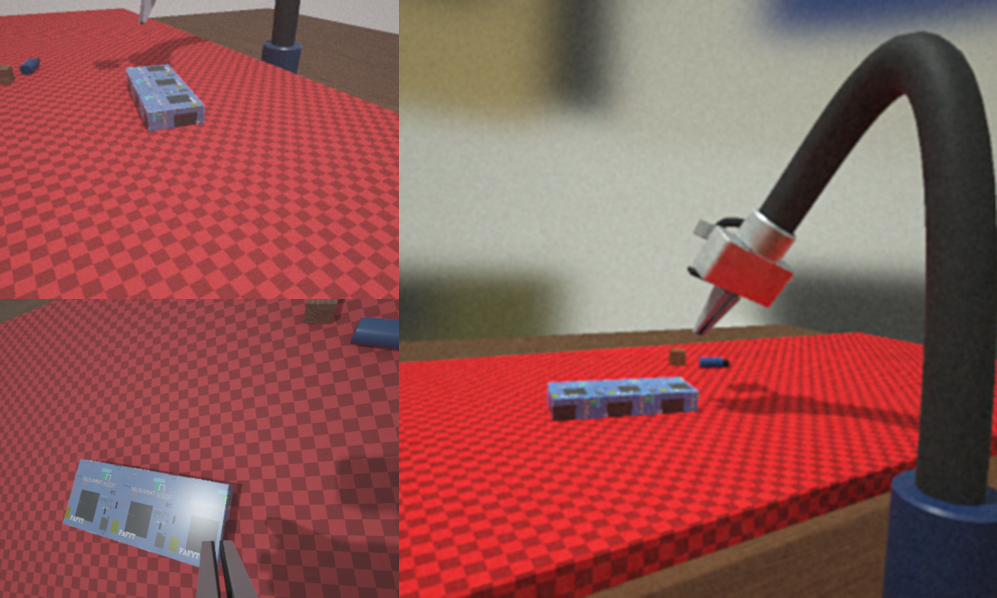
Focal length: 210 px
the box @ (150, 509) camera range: 8 inches
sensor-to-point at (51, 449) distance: 12 inches
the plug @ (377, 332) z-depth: 7 inches
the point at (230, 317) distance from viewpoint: 10 inches
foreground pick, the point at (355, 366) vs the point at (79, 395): The point at (355, 366)
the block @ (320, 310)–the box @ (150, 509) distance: 10 inches
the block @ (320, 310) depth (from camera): 8 inches
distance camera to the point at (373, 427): 7 inches
